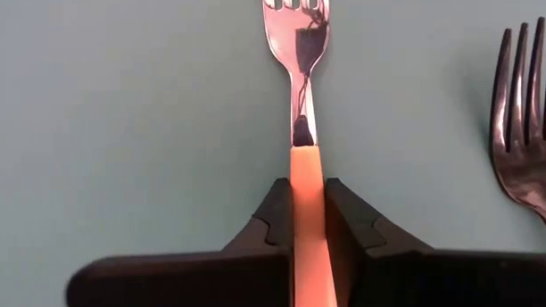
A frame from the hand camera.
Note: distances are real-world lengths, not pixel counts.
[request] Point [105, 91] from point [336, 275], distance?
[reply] Point [105, 91] and point [336, 275] are 10.4 centimeters apart.
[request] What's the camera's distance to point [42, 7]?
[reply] Looking through the camera, point [42, 7] is about 10.7 centimeters away.
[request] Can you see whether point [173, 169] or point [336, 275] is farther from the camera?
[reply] Between point [173, 169] and point [336, 275], the greater distance from the camera belongs to point [173, 169].
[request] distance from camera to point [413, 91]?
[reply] The camera is separated from point [413, 91] by 10.9 centimeters.
